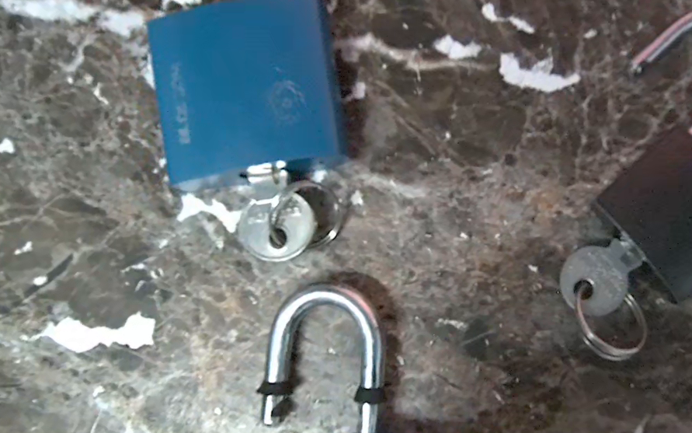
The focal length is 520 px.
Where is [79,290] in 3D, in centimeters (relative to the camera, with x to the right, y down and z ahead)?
(-7.0, 2.0, 16.2)

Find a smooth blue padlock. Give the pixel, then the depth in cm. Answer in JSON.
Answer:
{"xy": [248, 88], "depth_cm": 13.7}

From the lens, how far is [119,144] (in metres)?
0.163

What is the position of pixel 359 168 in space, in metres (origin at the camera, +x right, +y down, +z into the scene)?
(0.005, -0.011, 0.145)

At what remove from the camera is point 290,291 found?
14.7cm

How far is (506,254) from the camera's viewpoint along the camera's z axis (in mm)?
132

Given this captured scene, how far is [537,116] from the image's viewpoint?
0.437 feet

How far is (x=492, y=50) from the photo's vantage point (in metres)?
0.138

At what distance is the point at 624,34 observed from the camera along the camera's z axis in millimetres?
129

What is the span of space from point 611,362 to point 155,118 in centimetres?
13.8

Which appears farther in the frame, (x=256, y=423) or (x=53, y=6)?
(x=53, y=6)

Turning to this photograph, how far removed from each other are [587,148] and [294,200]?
0.077 meters

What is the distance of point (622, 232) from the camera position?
4.51 inches

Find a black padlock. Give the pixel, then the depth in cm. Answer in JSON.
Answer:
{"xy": [679, 218], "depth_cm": 11.0}

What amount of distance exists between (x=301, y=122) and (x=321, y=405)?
6.9cm

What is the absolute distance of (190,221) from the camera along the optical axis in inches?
6.12

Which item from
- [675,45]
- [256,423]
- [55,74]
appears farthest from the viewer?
[55,74]

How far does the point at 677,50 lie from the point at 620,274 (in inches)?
2.30

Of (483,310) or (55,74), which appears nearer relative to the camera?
(483,310)
